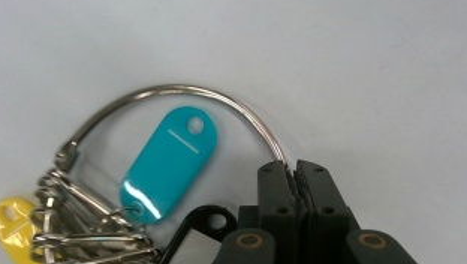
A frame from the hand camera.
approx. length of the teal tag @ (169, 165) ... 4.6 cm
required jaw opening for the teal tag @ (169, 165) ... 2.0 cm
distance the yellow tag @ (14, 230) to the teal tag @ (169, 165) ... 6.7 cm
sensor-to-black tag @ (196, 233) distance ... 9.6 cm
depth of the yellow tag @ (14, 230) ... 12.2 cm
